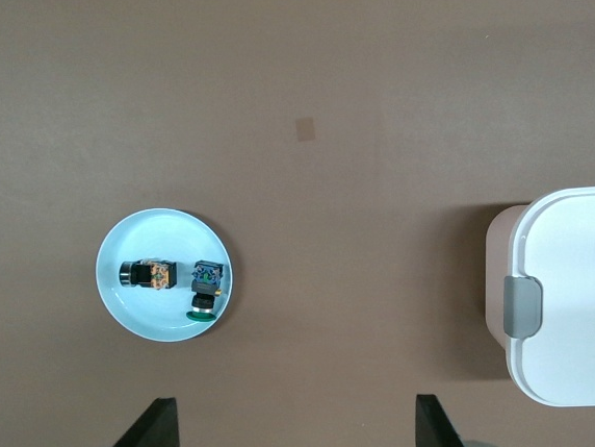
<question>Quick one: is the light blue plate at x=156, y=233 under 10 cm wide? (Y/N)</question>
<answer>N.</answer>
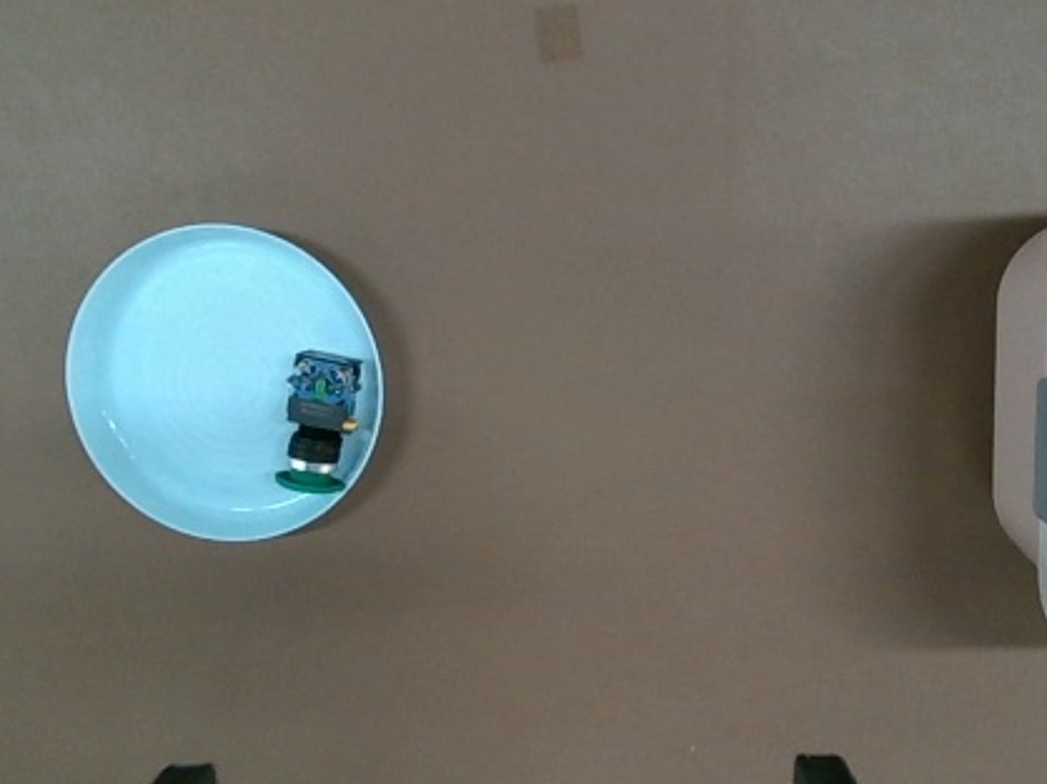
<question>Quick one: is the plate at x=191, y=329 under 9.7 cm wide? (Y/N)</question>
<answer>N.</answer>
